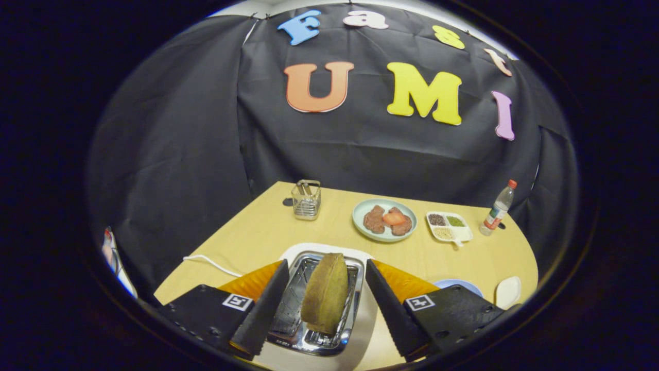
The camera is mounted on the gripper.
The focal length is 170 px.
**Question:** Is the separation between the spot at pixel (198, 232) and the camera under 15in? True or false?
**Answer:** False

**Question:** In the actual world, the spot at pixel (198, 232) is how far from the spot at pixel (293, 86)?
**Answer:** ~35.9in

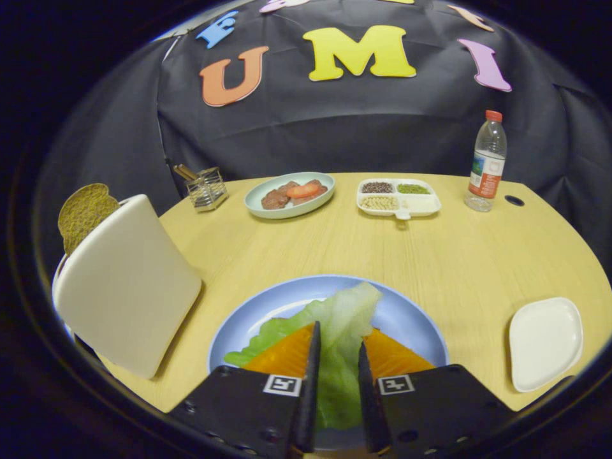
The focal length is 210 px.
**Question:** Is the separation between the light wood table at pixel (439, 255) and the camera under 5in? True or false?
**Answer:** False

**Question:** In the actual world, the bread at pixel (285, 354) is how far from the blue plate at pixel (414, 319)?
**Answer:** ~4.5in

